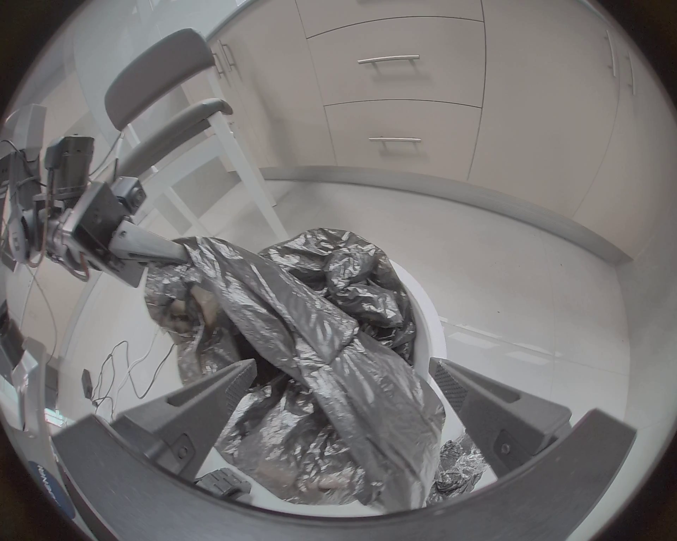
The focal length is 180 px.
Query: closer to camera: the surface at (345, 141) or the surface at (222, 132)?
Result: the surface at (222, 132)
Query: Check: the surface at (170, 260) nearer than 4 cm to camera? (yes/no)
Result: no
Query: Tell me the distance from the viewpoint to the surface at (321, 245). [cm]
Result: 20 cm
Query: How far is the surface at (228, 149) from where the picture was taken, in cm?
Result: 27 cm
